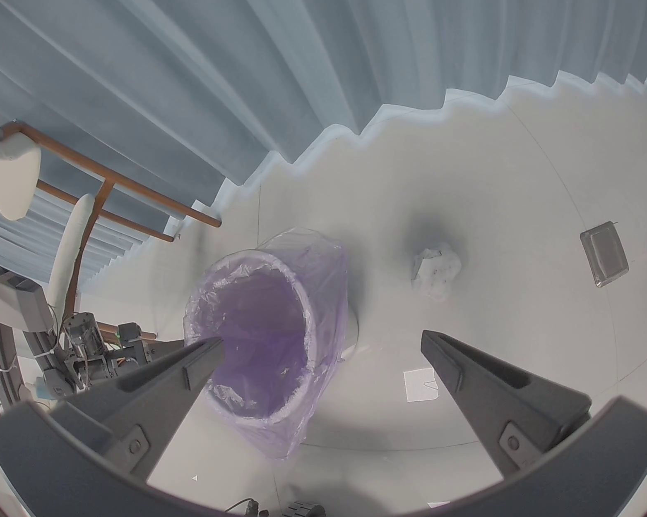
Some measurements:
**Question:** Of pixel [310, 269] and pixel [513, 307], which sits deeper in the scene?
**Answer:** pixel [513, 307]

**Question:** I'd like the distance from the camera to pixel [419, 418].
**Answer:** about 32.6 centimetres

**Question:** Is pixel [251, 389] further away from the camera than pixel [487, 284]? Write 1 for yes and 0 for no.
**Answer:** 0

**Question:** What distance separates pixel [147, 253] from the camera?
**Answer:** about 93.2 centimetres

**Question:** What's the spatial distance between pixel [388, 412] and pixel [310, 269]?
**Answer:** about 32.7 centimetres

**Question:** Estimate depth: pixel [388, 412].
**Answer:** about 35.3 centimetres

